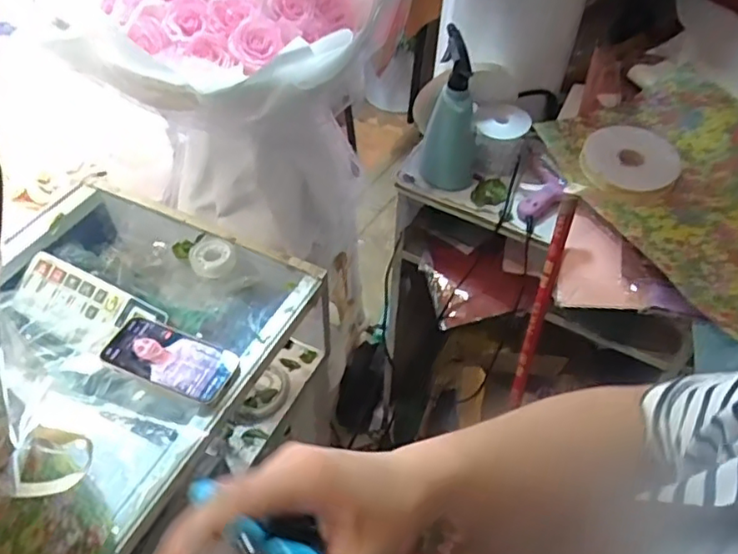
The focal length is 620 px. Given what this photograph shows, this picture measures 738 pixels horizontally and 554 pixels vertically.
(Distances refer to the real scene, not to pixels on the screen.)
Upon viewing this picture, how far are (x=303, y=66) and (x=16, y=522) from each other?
0.559 metres

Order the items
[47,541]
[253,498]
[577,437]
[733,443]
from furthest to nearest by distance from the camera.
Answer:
[47,541] > [577,437] > [733,443] > [253,498]

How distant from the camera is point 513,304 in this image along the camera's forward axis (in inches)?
41.56

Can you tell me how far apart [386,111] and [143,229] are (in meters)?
1.916

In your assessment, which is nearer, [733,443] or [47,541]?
[733,443]

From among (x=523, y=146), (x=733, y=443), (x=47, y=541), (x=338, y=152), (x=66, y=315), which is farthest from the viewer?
(x=338, y=152)

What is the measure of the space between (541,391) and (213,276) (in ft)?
2.543

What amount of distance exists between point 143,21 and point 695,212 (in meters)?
0.805

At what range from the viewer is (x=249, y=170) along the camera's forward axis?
3.290 ft

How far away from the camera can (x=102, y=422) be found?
66.8cm

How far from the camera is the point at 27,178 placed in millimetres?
1096

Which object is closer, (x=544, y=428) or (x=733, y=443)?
(x=733, y=443)

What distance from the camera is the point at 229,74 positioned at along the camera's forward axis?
2.379ft

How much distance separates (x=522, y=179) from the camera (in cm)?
98.3

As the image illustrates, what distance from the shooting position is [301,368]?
90.6 cm

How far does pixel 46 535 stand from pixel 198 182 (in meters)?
0.662

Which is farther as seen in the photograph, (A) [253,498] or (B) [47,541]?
(B) [47,541]

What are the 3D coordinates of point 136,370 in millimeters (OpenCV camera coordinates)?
(-256, 103, 694)

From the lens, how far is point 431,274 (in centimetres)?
110.7

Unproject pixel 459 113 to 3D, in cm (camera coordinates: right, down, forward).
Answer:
(13.8, -24.7, 95.0)

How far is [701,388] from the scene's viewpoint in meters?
0.355

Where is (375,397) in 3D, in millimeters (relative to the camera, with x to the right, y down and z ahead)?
(17, 302, 1547)

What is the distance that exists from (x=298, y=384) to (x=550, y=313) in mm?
451
